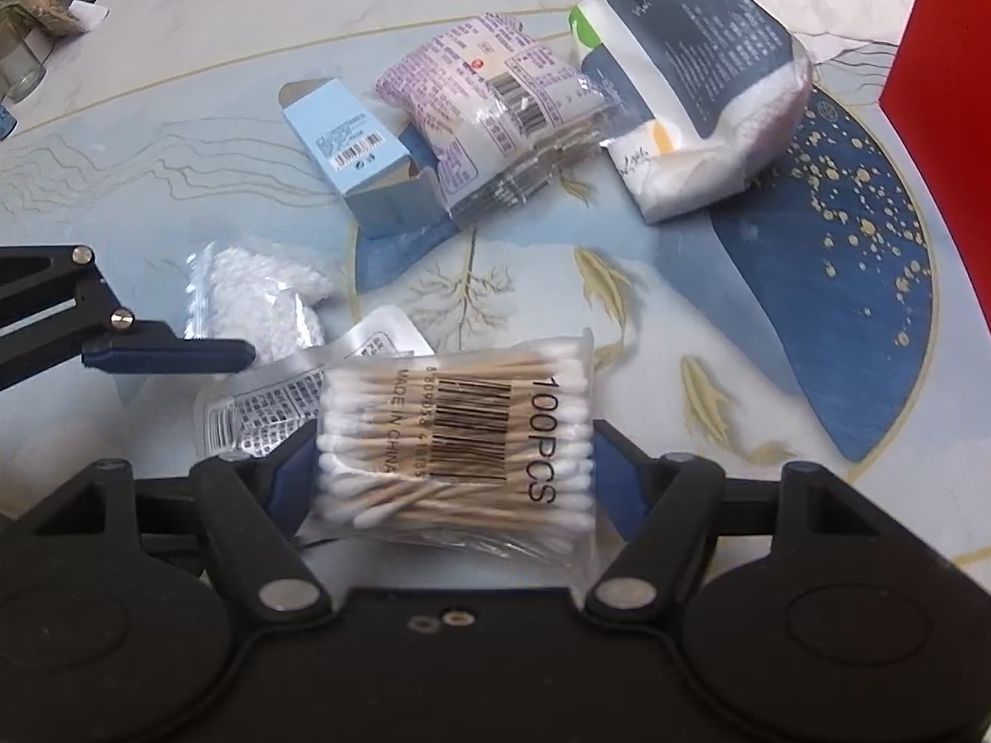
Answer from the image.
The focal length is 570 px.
- Give your best guess for how wide the cardboard box at 388,194 is. (in cm) Round it. Don't use digits.
- three centimetres
- Work out how far the cardboard box at 388,194 is from the camera's viewpoint. (in cm) Round it. Don't use digits.
- twenty-one centimetres
